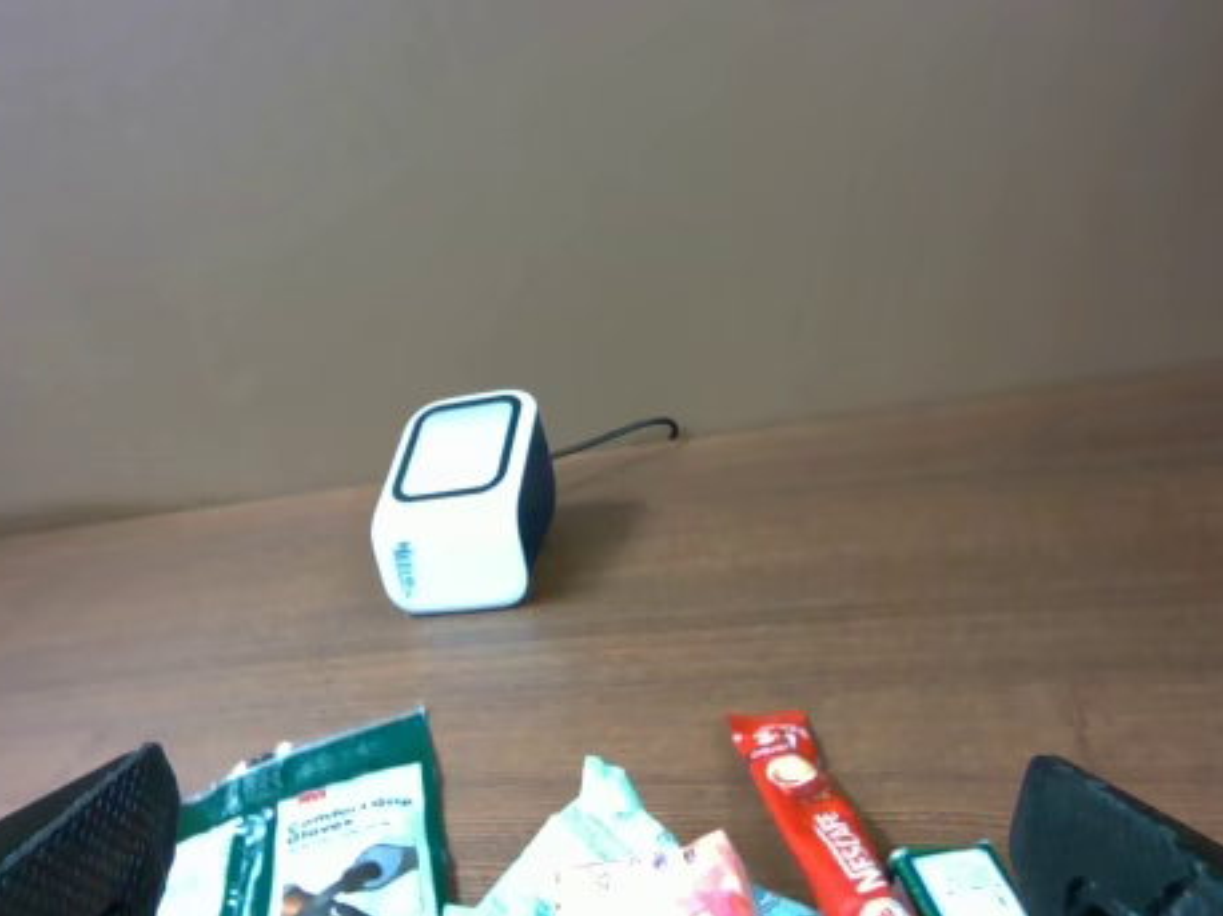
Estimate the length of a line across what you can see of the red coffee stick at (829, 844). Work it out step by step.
Actual size ≈ 2.2 cm
Opposite edges: (801, 862), (860, 826)
Size in the image = √((860 - 801)² + (862 - 826)²) = 69 px
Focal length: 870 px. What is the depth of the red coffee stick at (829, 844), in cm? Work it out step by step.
Distance = focal length · actual size / size in the image = 870 · 2.2 / 69 = 27.7 cm
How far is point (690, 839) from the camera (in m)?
0.316
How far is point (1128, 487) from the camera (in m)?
0.444
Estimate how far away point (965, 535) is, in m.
0.441
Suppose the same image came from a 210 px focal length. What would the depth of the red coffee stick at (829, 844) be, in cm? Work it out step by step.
Distance = focal length · actual size / size in the image = 210 · 2.2 / 69 = 6.7 cm
